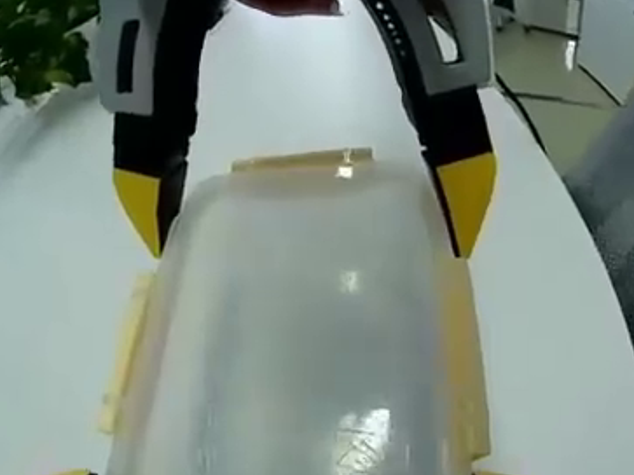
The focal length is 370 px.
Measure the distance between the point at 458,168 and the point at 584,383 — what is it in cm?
13.2

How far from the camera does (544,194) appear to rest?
0.231 metres

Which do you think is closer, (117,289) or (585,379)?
(585,379)

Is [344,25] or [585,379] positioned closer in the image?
[585,379]

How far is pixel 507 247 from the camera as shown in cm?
20.5

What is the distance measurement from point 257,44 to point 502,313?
501 millimetres

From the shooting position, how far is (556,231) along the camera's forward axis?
0.208 meters

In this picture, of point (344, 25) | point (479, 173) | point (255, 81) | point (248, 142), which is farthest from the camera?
point (344, 25)

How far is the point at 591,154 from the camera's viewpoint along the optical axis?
0.215 m

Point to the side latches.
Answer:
(128, 344)

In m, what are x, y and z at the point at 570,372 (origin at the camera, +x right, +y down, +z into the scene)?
(0.132, 0.062, 0.148)

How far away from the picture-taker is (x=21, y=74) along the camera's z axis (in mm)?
437

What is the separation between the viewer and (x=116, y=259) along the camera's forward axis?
0.816ft

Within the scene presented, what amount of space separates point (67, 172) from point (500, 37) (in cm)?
325.4

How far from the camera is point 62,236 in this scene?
28.6 cm

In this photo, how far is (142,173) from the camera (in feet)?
0.429

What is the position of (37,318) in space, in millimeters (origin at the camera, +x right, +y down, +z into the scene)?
(-221, 54, 227)

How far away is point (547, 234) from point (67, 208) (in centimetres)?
41.5
